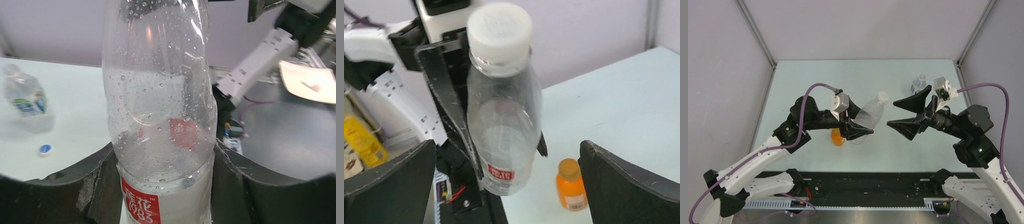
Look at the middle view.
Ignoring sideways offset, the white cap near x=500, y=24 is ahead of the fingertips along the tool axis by 0.051 metres.
